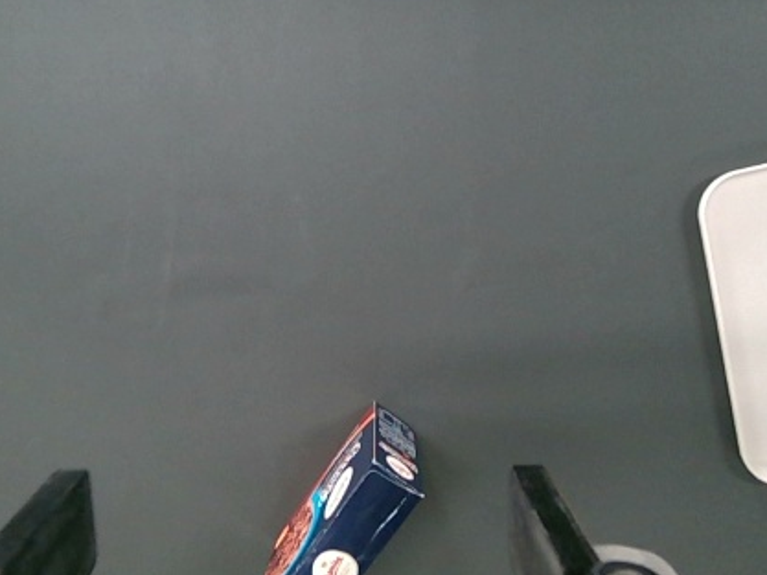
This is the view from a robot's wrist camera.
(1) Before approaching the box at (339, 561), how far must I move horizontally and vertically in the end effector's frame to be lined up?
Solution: 0.8 centimetres to the right; 21.3 centimetres down
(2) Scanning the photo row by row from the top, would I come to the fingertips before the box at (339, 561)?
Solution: Yes
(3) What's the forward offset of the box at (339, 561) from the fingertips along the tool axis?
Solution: About 28.2 centimetres
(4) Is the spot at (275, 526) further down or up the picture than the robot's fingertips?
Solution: Down
